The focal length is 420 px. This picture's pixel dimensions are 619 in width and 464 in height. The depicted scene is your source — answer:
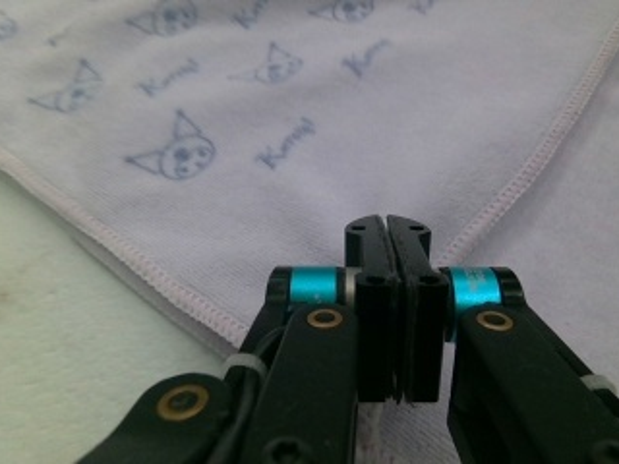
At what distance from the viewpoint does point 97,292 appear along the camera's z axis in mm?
138

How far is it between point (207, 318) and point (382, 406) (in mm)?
46

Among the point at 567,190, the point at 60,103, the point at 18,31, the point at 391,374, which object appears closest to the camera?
the point at 391,374

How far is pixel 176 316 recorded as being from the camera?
117mm

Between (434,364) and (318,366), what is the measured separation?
29 millimetres

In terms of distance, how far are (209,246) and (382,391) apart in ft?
0.231

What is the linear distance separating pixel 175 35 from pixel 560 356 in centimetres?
20.1

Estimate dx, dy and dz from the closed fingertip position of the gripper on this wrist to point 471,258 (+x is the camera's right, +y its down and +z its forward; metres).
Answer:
(0.028, 0.000, 0.006)

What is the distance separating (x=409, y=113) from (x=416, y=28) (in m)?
0.051

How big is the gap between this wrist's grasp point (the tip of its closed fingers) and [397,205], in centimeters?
3.0

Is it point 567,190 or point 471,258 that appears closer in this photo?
point 471,258

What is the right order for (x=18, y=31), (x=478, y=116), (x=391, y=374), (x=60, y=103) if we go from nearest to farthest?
(x=391, y=374) → (x=478, y=116) → (x=60, y=103) → (x=18, y=31)

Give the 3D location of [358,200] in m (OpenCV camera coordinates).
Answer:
(0.017, -0.011, 0.141)

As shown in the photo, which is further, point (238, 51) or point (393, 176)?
point (238, 51)

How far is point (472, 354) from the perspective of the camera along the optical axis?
0.065 meters

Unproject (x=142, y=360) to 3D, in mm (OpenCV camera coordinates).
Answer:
(-48, 37, 125)

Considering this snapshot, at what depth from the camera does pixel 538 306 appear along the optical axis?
0.121 metres

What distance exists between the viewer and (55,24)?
0.205 m

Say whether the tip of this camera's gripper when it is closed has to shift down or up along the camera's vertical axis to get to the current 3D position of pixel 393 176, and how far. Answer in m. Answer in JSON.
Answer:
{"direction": "up", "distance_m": 0.027}

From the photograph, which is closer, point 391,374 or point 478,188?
point 391,374

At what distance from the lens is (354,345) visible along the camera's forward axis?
65 mm

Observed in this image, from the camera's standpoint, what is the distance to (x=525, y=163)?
0.462 ft

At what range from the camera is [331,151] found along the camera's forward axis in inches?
6.29

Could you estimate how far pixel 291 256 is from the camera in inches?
4.94

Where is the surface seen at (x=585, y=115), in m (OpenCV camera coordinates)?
(0.109, -0.046, 0.158)

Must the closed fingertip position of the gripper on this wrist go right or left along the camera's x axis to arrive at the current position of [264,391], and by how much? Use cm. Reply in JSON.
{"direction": "left", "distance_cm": 2.5}

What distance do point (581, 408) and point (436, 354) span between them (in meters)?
0.030
